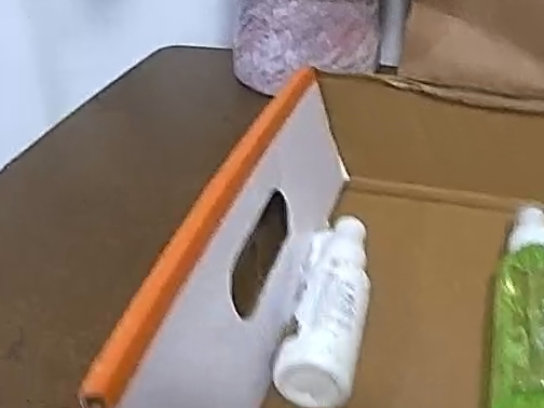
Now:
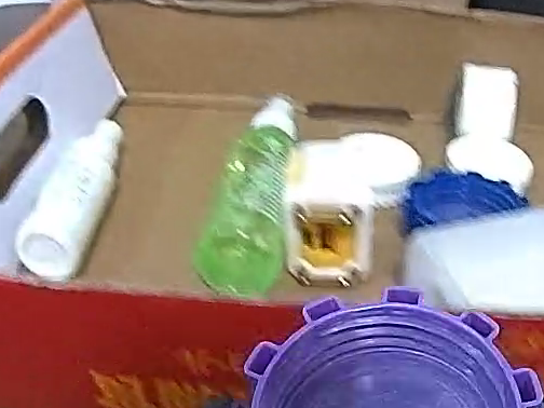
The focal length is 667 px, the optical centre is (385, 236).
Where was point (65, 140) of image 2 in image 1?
[305, 238]
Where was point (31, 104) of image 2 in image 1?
[274, 198]
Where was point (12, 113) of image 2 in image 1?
[259, 213]
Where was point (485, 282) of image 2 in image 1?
out of view
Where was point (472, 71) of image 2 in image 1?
out of view
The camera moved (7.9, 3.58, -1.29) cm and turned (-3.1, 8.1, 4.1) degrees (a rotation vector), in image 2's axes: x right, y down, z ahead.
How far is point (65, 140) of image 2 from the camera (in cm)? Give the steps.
In image 1: (305, 238)
Lens distortion: too large to triangulate
Depth ≈ 29.8 cm
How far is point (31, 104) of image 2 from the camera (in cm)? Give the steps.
In image 1: (274, 198)
Lens distortion: too large to triangulate
Depth ≈ 27.2 cm
